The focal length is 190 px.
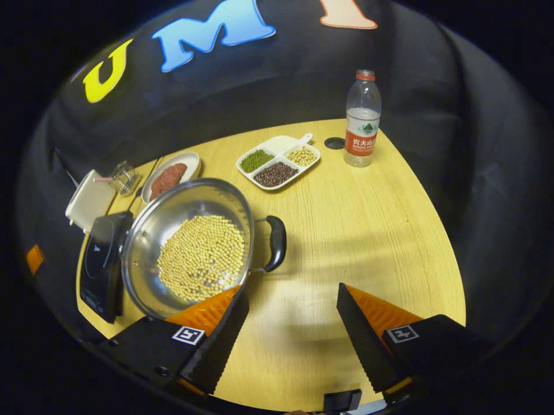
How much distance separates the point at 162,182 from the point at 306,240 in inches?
16.62

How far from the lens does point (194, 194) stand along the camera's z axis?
327 millimetres

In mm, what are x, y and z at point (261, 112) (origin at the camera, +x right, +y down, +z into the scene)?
(-53, -332, 503)

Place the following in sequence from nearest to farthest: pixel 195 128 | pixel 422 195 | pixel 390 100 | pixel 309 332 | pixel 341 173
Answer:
1. pixel 309 332
2. pixel 422 195
3. pixel 341 173
4. pixel 390 100
5. pixel 195 128

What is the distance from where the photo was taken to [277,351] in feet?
0.551

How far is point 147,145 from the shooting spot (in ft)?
1.861

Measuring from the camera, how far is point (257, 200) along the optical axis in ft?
1.133

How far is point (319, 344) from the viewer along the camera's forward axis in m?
0.164

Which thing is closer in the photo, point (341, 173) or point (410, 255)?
point (410, 255)

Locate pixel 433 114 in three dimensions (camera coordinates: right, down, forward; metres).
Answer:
(0.502, -0.358, 0.369)

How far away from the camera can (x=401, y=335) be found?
0.050m

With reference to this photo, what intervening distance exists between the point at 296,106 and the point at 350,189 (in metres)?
0.366

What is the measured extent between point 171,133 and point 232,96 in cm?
27.3

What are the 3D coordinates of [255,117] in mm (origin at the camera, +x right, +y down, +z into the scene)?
(-73, -320, 518)

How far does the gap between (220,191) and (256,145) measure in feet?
0.816

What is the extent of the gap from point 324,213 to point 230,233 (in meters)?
0.164

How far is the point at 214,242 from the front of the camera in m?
0.310

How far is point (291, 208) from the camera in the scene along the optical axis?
31.1 cm

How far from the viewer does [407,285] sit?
180 mm

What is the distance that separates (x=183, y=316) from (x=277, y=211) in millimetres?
249

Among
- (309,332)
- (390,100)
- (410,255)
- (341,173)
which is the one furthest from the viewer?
(390,100)

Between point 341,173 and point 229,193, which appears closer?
point 229,193

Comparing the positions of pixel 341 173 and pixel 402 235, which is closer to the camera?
pixel 402 235
